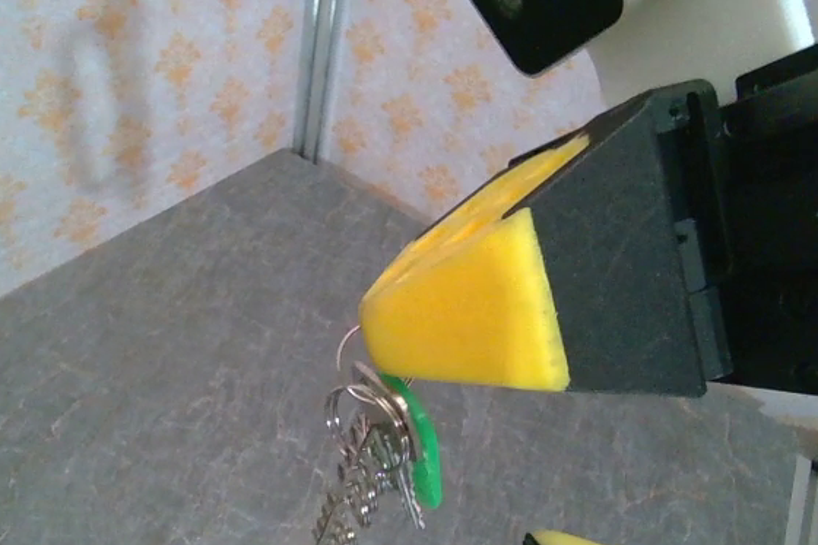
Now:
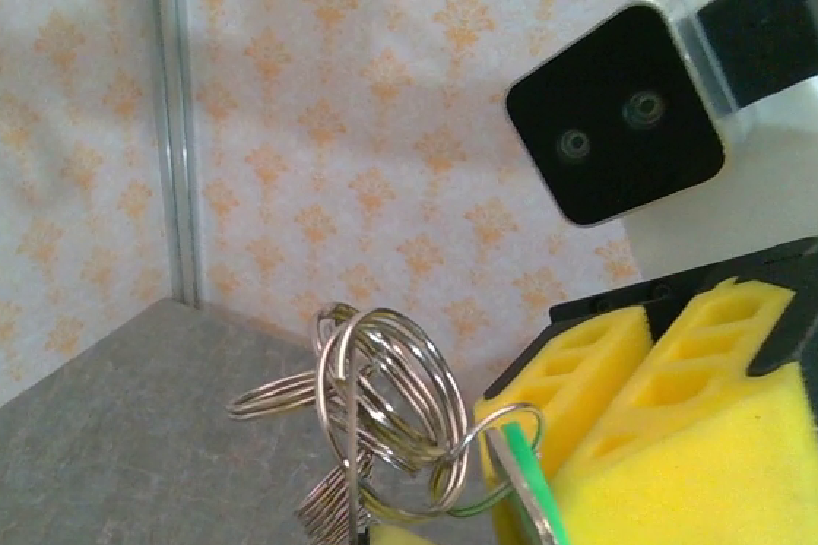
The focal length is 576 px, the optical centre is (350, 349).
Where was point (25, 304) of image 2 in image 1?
[155, 129]
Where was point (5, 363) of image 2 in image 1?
[128, 189]
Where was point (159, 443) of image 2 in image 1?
[273, 298]
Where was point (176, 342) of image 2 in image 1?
[294, 197]
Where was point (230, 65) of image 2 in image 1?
out of view
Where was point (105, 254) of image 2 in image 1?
[237, 88]
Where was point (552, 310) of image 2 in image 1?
moved
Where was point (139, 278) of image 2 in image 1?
[264, 121]
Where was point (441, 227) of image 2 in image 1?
hidden
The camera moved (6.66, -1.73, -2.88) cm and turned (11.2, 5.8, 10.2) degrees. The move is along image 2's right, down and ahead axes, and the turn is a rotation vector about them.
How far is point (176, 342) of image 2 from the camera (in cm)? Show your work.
Match in image 1: (294, 197)
Lens distortion: small
Corrected for the turn = (294, 197) rotated by (-11.2, -5.8, -10.2) degrees = (221, 328)
Shift in x = 221 - 176 = 45 px
Pixels from centre = 221 - 350 = -129 px
Depth = (focal length · move right - pixels from centre · move ahead) / shift = (576 · 6.66 - (-129) · (-2.88)) / 45 = (3836.16 - 371.52) / 45 = 3464.64 / 45 = 77.0 cm
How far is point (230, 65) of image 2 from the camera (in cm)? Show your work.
Match in image 1: out of view, so can't triangulate
Estimated depth ≈ 66.2 cm
